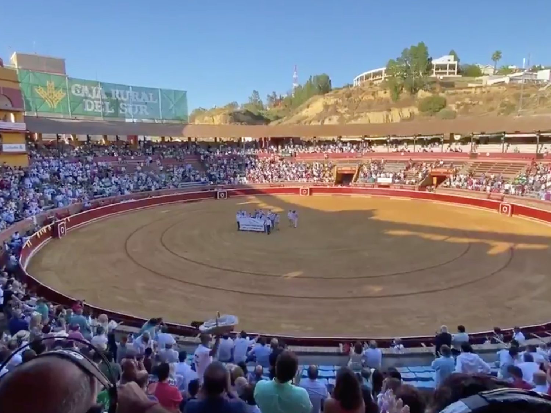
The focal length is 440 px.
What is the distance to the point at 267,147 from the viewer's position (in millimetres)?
53562

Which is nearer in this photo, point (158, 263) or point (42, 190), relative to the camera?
point (158, 263)

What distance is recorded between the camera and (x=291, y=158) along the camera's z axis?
49406mm

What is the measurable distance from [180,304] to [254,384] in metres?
9.23

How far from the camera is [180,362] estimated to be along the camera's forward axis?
696cm

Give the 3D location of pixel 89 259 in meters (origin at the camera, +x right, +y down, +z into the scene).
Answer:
(-8.27, 2.37, 19.45)

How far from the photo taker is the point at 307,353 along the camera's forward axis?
8953 mm

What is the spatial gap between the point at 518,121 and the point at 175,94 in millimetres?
36185

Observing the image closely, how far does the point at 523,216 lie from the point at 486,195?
539cm

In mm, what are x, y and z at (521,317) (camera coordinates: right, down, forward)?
(7052, 3186, 12539)

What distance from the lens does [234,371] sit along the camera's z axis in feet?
20.6

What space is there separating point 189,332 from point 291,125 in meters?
42.5

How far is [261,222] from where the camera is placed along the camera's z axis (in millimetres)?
24188

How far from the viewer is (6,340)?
8188 millimetres

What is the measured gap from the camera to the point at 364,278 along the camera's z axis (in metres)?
16.2

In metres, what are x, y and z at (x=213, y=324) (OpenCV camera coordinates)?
(-1.52, 2.91, 10.73)

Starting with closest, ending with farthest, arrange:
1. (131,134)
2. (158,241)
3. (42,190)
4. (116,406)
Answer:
(116,406), (158,241), (42,190), (131,134)

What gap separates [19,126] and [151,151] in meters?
15.1

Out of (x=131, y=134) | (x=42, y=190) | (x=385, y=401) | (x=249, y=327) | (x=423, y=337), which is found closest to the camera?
(x=385, y=401)

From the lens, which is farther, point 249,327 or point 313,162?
point 313,162

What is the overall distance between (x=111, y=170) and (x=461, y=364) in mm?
36500

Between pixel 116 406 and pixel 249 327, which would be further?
pixel 249 327

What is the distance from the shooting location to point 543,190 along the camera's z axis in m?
30.5
